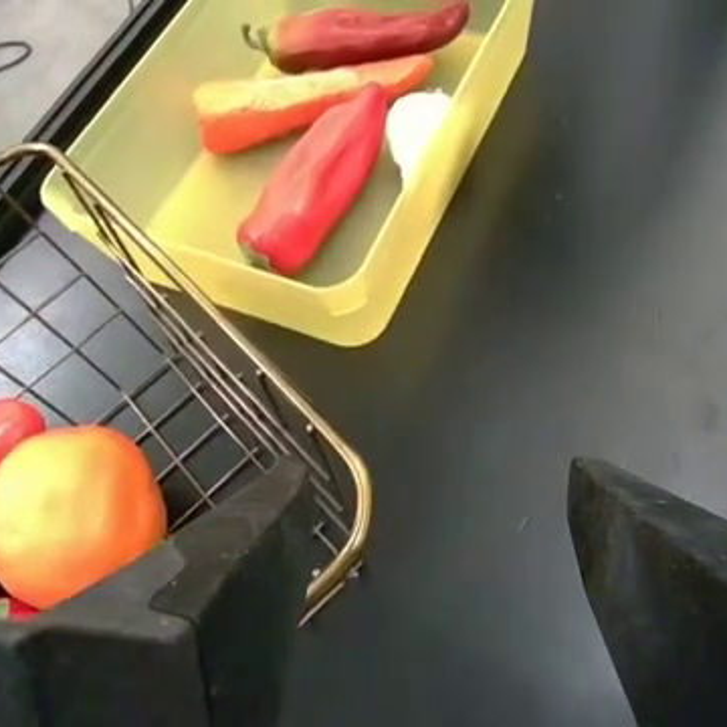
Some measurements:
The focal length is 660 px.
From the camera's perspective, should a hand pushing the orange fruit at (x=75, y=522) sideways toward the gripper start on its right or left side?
left
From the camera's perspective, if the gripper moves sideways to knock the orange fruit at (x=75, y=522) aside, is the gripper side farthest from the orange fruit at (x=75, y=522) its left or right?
right
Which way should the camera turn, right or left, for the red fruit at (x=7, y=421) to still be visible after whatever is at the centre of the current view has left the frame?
left
